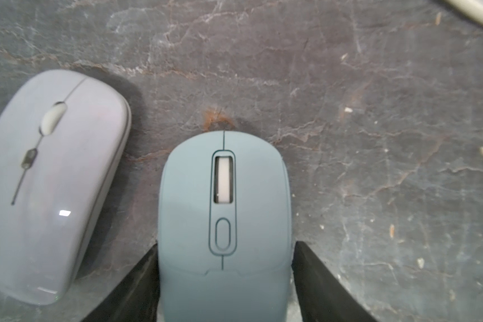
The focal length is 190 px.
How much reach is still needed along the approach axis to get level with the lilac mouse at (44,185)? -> 0.5 centimetres
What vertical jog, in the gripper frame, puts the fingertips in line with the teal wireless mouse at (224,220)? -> up 3.2 centimetres
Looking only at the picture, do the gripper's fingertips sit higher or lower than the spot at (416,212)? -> lower
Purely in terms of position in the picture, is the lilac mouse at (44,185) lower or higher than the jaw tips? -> higher
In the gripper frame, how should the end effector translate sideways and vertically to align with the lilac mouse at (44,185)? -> left 8.0 centimetres, up 3.7 centimetres
